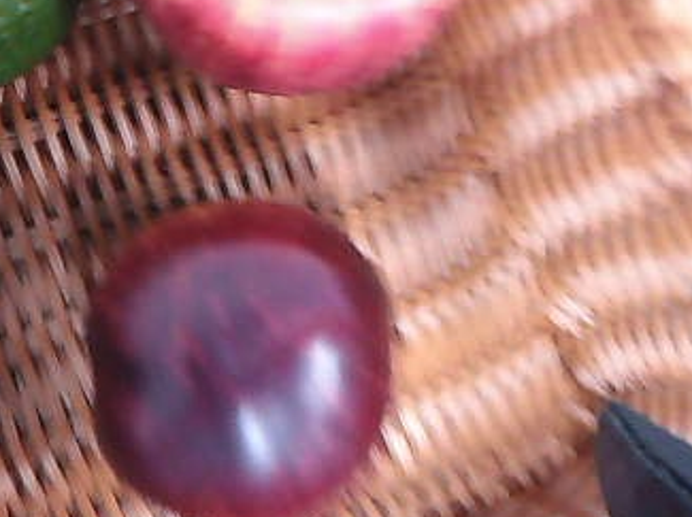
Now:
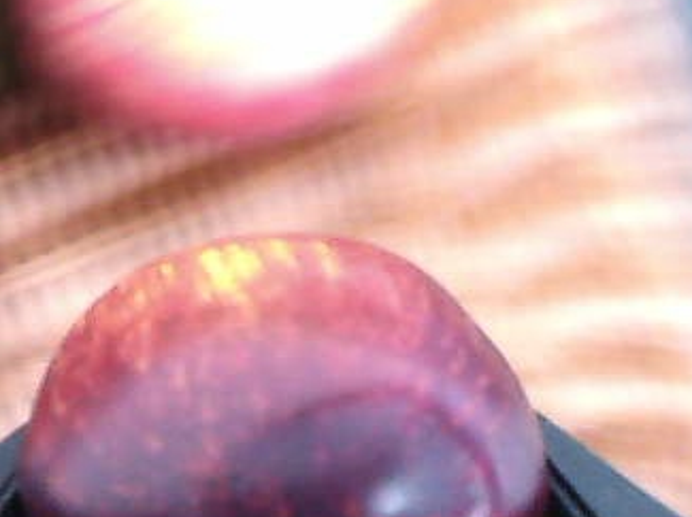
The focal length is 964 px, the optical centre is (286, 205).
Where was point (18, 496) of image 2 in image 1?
on the gripper
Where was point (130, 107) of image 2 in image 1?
[206, 51]
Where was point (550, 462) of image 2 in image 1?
on the gripper
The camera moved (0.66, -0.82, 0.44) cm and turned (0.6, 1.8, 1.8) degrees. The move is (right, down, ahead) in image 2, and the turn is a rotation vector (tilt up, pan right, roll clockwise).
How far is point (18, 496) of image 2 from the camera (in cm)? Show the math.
Same point in image 1: it moves with the camera, so can't triangulate
Estimated depth ~ 9.9 cm
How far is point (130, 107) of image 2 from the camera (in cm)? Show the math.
Same point in image 1: (206, 51)
Lens distortion: small
Corrected for the turn = (206, 51) rotated by (-0.6, -1.8, -1.8) degrees = (171, 64)
Parallax in y = 64 - 107 = -43 px
Pixels from centre = 64 - 205 = -141 px
Depth = (focal length * move down - pixels from centre * move ahead) / parallax = (964 * (-0.82) - (-141) * 0.44) / (-43) = (-790.48 - (-62.04)) / (-43) = -728.44 / (-43) = 16.9 cm
